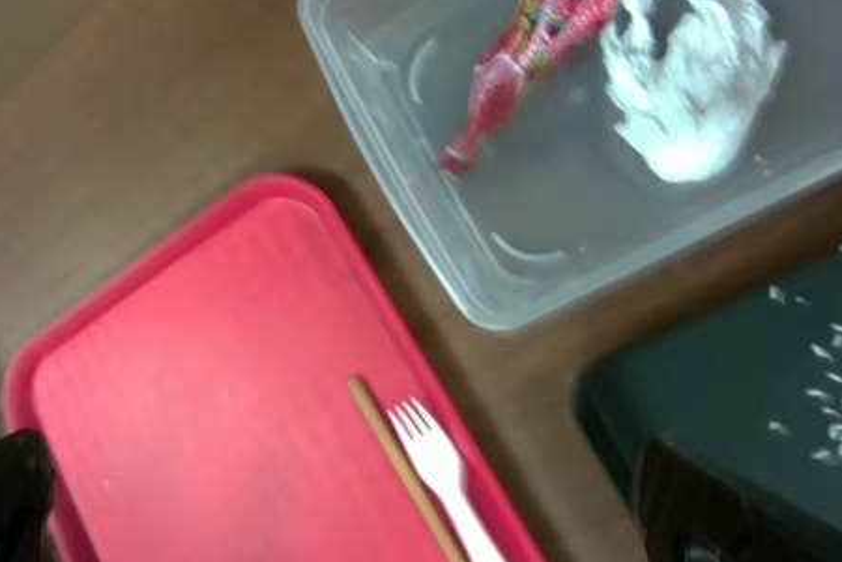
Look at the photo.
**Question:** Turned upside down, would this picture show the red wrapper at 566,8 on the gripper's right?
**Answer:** no

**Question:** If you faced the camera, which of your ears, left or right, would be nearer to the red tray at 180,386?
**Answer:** right

